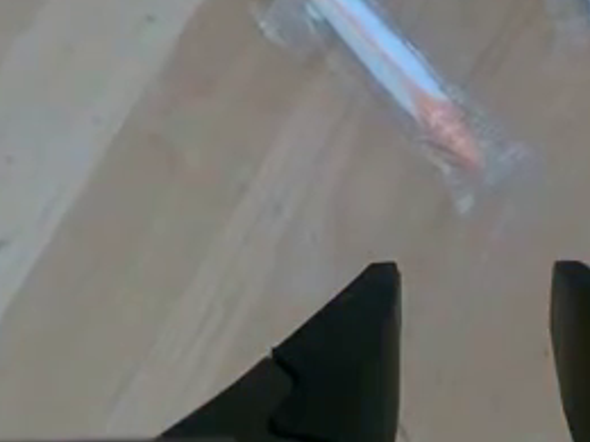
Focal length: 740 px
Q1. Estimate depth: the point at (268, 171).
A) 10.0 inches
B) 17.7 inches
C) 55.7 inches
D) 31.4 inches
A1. A) 10.0 inches

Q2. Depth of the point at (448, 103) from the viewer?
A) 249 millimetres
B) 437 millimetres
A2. A) 249 millimetres

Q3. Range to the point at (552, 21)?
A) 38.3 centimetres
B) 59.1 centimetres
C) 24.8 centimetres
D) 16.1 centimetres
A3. C) 24.8 centimetres

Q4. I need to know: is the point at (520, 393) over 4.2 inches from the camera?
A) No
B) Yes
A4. B) Yes

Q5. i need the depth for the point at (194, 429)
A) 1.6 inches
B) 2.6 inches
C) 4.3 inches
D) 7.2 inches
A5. B) 2.6 inches

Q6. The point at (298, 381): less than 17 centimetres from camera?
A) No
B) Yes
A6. B) Yes

